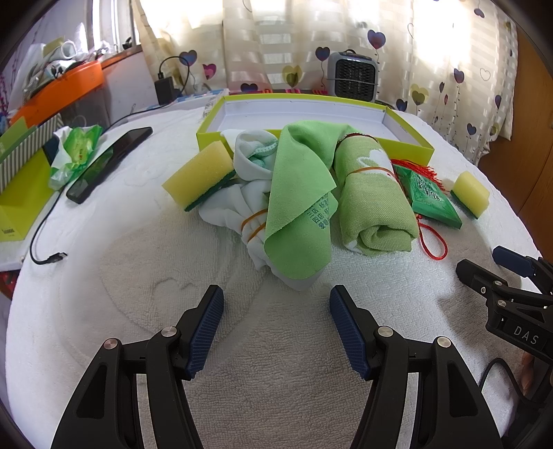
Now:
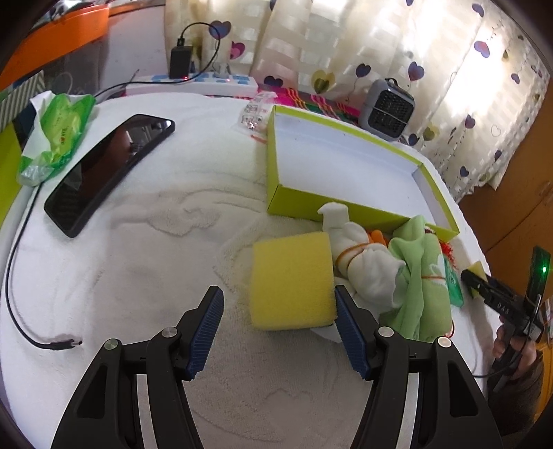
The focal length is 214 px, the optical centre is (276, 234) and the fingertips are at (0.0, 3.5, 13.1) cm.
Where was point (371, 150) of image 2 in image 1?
[325, 108]
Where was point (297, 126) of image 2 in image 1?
[247, 107]
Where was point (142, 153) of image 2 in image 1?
[129, 148]
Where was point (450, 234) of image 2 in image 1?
[421, 150]
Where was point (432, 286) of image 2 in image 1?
[362, 176]
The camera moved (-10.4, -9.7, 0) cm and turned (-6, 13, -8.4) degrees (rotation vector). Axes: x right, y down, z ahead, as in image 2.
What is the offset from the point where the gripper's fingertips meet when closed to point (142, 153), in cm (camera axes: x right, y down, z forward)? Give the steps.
In image 1: (129, 148)
Lens distortion: too large to triangulate
Depth: about 16.9 cm
Right of the camera: about -13.1 cm
Down from the camera: about -8.0 cm
Offset = (right, down, depth) - fingertips = (-13.1, -8.0, 16.9) - (0.0, 3.5, 13.1) = (-13.1, -11.5, 3.8) cm
Would closing now pinch that exact spot? no
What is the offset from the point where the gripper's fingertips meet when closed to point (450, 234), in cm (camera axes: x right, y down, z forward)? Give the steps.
In image 1: (421, 150)
Lens distortion: too large to triangulate
Depth: about 22.2 cm
Right of the camera: about 24.1 cm
Down from the camera: about -0.1 cm
Offset = (right, down, depth) - fingertips = (24.1, -0.1, 22.2) - (0.0, 3.5, 13.1) = (24.1, -3.6, 9.1) cm
Would closing now pinch that exact spot? no
